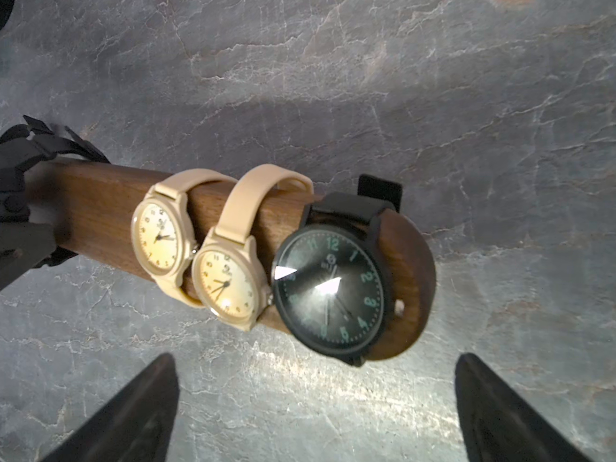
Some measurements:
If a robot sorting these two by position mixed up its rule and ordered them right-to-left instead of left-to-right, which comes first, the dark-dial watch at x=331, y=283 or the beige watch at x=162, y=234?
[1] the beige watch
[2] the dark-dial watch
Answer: 2
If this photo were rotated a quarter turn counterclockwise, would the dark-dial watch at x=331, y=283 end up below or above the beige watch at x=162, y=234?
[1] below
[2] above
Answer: 2
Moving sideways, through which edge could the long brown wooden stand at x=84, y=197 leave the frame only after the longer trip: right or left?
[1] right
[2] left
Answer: 1
